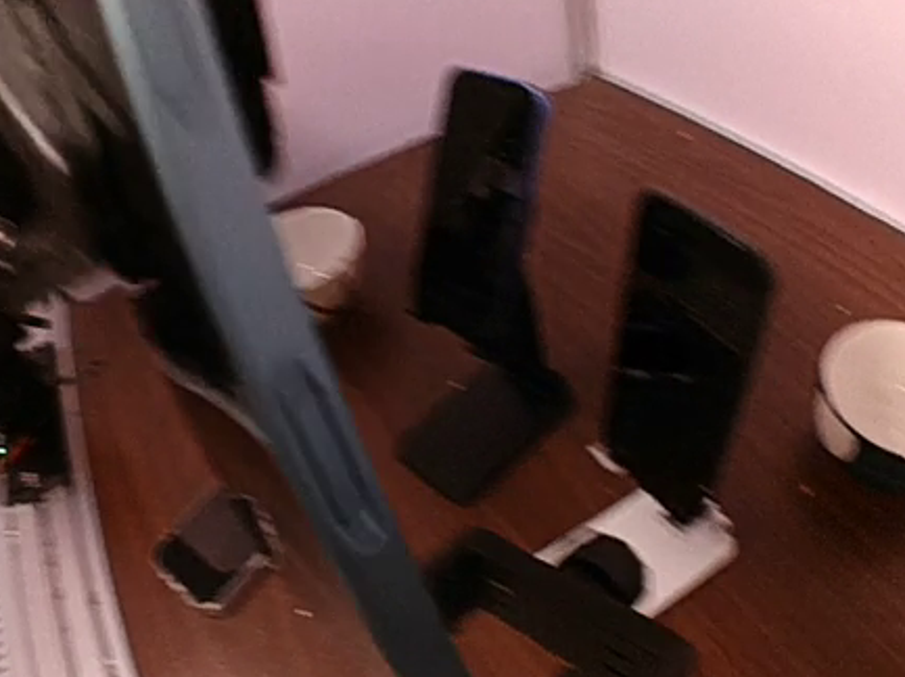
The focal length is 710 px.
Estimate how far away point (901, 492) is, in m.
0.410
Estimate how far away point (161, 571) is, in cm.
40.3
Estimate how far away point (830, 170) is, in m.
0.668
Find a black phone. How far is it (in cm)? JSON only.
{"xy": [699, 287], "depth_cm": 26.7}
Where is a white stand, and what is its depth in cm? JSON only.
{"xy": [680, 554], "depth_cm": 39.2}
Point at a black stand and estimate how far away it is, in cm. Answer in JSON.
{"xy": [485, 423], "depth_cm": 47.2}
